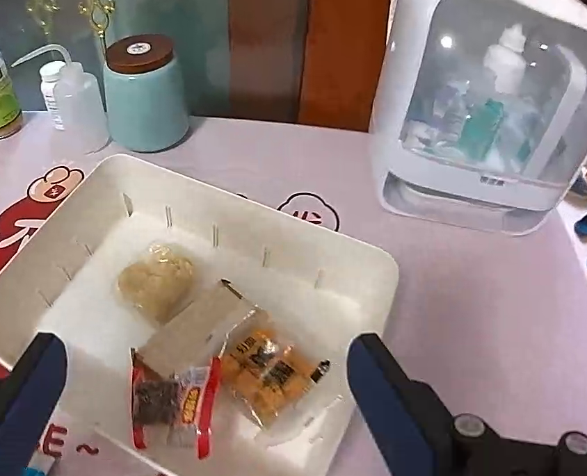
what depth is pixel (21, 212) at approx. 45.6 centimetres
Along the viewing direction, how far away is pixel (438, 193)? approx. 47.4 centimetres
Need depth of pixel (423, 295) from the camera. approx. 45.8 centimetres
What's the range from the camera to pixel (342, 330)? approx. 41.9 centimetres
